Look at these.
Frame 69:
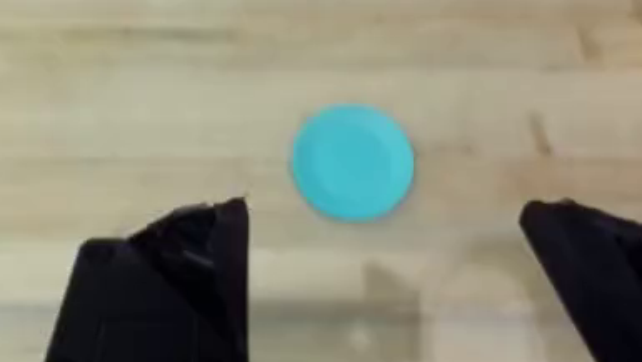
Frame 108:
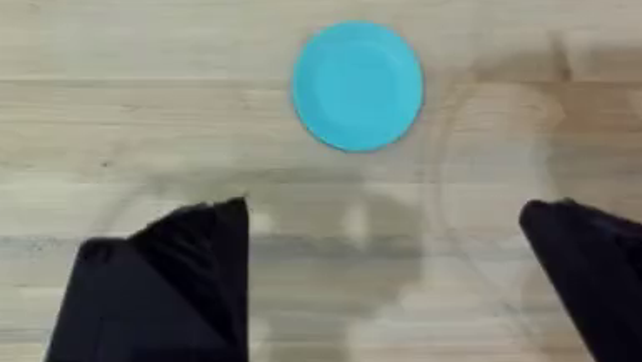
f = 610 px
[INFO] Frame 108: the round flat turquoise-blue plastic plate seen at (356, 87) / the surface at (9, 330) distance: 14.6 inches.
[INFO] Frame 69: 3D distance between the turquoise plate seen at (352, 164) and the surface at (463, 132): 4.5 inches.
